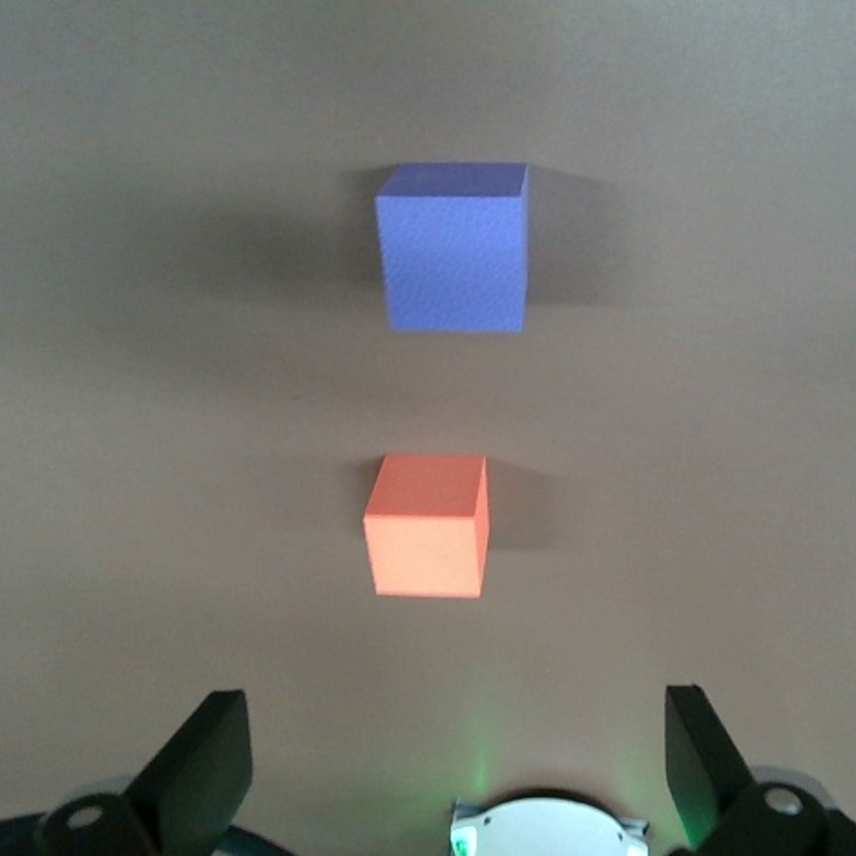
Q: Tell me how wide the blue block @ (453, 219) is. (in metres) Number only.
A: 0.061
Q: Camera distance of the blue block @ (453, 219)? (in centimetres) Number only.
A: 28.8
